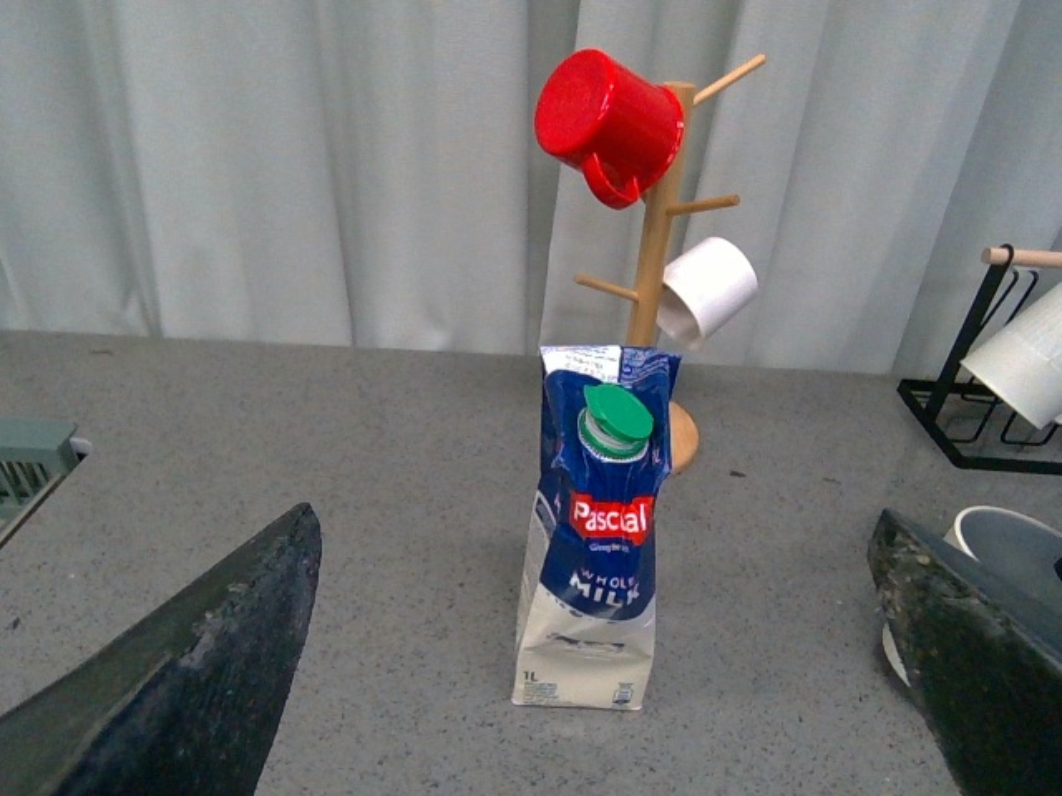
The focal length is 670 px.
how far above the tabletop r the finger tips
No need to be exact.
275mm

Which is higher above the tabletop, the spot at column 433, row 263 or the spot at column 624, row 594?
the spot at column 624, row 594

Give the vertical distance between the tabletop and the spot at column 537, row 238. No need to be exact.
127mm

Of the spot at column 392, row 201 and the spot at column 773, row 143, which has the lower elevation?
the spot at column 392, row 201

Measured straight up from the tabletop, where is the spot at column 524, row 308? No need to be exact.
53mm

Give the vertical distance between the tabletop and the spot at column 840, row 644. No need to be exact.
0mm

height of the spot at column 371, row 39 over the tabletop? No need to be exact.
292mm

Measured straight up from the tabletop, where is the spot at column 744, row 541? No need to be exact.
0mm

